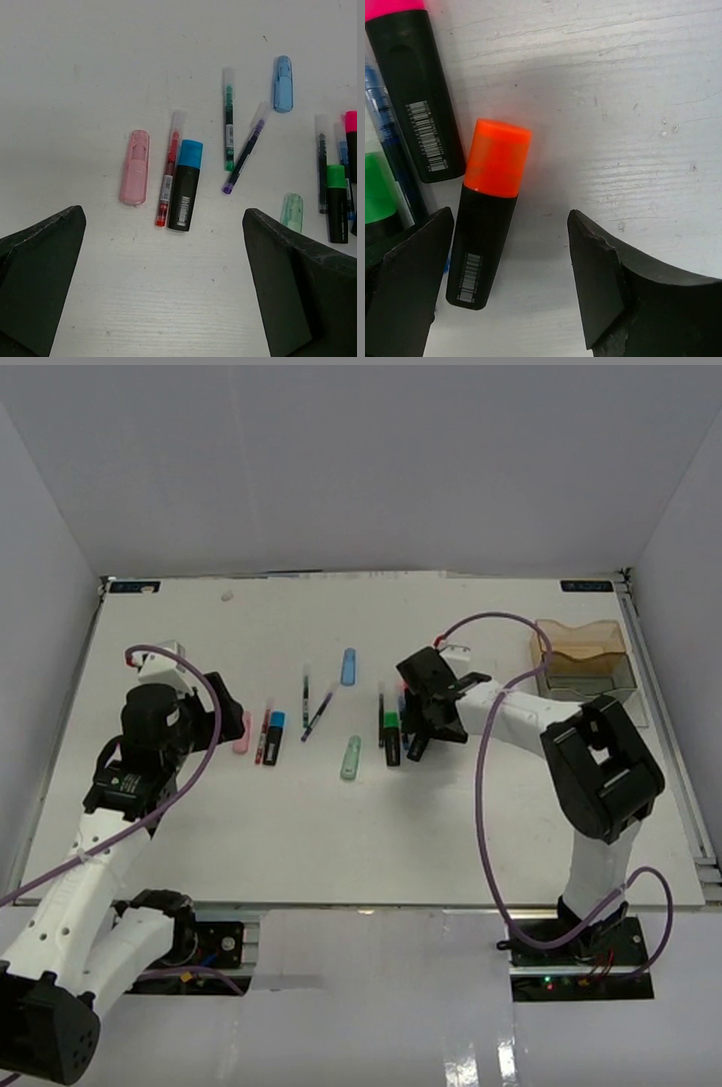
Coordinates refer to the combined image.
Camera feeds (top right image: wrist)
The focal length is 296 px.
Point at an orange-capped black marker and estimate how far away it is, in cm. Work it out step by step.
Pixel: (483, 214)
Edge pixels: (458, 210), (510, 220)
Size in pixels = √((510 − 458)² + (220 − 210)²) = 53 px
Physical size ≈ 2.6 cm
Distance from the camera = focal length × physical size / size in pixels = 296 × 2.6 / 53 = 14.5 cm
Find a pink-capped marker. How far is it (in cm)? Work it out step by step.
Pixel: (410, 74)
Edge pixels: (388, 93), (445, 78)
Size in pixels = √((445 − 388)² + (93 − 78)²) = 59 px
Physical size ≈ 2.6 cm
Distance from the camera = focal length × physical size / size in pixels = 296 × 2.6 / 59 = 13.0 cm
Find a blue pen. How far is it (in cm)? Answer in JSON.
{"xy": [384, 128], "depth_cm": 13.9}
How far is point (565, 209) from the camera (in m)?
0.156
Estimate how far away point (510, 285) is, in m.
0.172
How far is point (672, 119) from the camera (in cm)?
14.0
